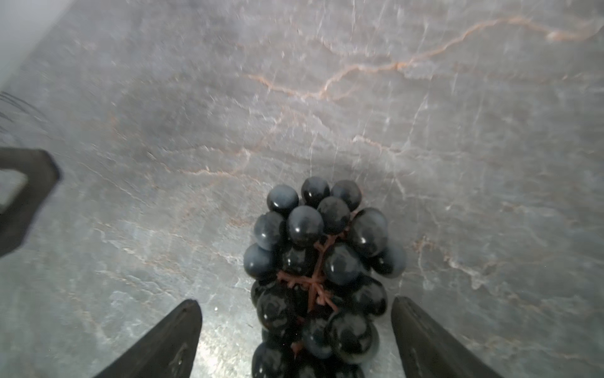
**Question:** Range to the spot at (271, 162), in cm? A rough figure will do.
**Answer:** around 17 cm

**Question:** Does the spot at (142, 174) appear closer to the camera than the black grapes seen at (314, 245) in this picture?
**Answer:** no

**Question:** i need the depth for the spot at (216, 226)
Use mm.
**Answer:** around 172 mm

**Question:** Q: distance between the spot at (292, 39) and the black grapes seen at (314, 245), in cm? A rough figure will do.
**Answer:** around 19 cm

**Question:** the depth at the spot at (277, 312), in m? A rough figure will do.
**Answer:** around 0.10 m

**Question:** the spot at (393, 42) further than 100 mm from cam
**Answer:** yes

